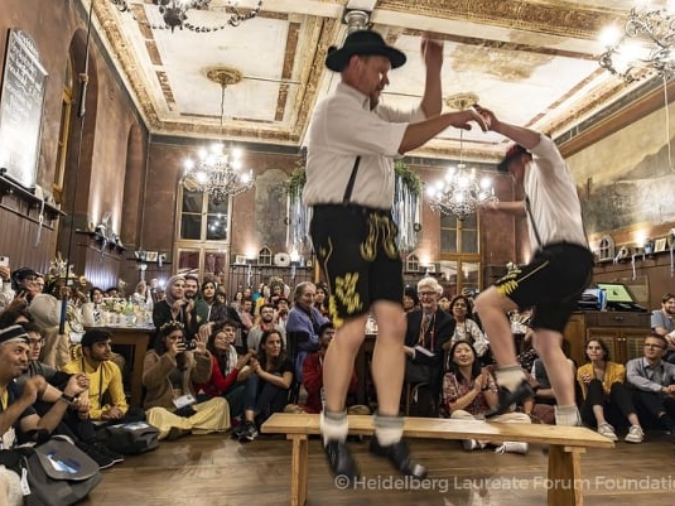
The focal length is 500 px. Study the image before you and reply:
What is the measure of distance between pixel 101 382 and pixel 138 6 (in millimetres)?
5869

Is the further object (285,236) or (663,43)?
(285,236)

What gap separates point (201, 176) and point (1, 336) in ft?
21.7

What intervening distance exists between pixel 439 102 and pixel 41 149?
5529mm

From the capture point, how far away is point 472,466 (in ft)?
10.4

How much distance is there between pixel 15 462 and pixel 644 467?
3.70 m

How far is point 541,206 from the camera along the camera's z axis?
221 centimetres

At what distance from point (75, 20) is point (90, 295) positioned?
3.70m

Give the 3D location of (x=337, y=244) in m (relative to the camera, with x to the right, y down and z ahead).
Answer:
(0.00, -0.03, 1.81)

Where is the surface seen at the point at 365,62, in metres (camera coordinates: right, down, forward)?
(0.10, -0.71, 1.85)

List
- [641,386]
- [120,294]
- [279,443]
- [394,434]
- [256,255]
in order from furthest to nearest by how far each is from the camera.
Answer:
[256,255] > [120,294] > [641,386] > [279,443] > [394,434]

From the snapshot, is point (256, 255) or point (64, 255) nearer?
point (64, 255)

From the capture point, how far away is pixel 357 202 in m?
1.81

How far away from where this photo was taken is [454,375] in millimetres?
4157

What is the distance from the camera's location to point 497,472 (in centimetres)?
306

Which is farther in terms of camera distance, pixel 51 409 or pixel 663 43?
pixel 663 43

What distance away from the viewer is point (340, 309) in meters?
1.80

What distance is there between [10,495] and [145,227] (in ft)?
31.8

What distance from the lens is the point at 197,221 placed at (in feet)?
38.5

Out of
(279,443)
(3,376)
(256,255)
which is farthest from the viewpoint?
(256,255)

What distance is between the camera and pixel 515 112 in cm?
1046

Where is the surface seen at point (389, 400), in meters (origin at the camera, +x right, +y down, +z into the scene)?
(0.19, 0.53, 1.79)

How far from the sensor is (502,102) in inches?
394
